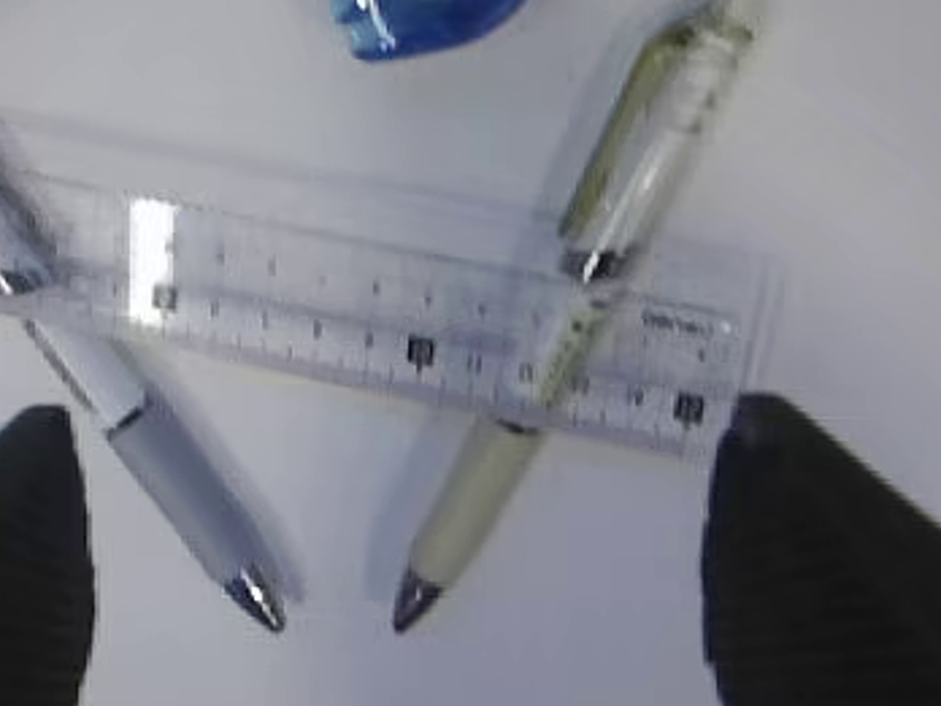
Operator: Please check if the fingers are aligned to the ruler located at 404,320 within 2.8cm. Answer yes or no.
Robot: No.
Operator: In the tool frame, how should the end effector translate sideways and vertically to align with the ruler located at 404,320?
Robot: Right: 0.5cm; down: 5.9cm.
